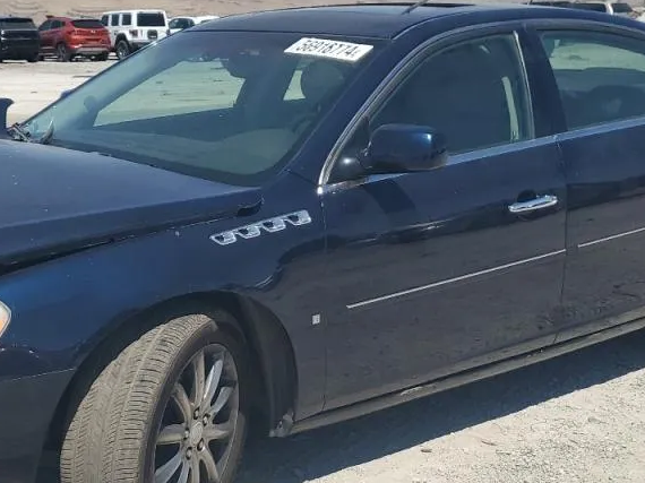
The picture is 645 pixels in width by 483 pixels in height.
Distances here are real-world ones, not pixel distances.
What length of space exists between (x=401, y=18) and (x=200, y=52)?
0.83 meters

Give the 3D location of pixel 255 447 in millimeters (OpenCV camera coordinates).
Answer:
(-261, 801, 4603)

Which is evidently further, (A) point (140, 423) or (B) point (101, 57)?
(B) point (101, 57)

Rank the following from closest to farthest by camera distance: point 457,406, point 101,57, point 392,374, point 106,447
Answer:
point 106,447
point 392,374
point 457,406
point 101,57

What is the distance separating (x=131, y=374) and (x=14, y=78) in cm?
2706

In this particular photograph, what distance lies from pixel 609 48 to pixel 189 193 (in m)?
2.41

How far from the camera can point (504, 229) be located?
14.9ft

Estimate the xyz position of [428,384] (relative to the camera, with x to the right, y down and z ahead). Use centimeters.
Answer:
(39, 52, 440)

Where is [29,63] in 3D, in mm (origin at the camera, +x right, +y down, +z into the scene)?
(-9724, -5907, 39446)

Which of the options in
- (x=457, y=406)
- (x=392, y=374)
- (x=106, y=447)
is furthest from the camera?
(x=457, y=406)

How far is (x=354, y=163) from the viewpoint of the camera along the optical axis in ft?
13.3

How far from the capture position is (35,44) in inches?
1552

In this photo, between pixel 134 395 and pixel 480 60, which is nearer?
pixel 134 395

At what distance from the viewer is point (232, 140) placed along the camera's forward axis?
4.24m

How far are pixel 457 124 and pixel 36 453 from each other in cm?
209

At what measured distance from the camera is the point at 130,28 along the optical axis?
41.0 m

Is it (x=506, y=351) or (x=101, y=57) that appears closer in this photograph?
(x=506, y=351)

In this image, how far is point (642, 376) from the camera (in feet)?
18.4

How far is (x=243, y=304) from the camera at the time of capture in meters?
3.73

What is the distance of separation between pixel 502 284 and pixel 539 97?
0.80 m

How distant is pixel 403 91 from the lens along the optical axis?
14.3 ft

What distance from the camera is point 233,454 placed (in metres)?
3.84

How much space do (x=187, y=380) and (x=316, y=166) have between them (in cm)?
88
